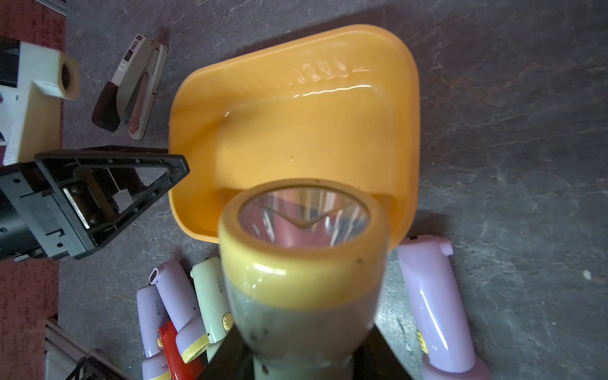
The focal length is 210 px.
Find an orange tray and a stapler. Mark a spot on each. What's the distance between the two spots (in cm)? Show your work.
Orange tray: at (309, 107), depth: about 23.3 cm
Stapler: at (125, 100), depth: about 32.8 cm
Gap across the image: about 28.2 cm
Depth gap = 32.8 - 23.3 = 9.5 cm
Straight-line distance = sqrt(gap across the image^2 + depth gap^2) = sqrt(28.2^2 + 9.5^2) = 29.8 cm
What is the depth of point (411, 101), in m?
0.146
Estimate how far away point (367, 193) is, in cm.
20.8
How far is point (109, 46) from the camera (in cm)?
41.4
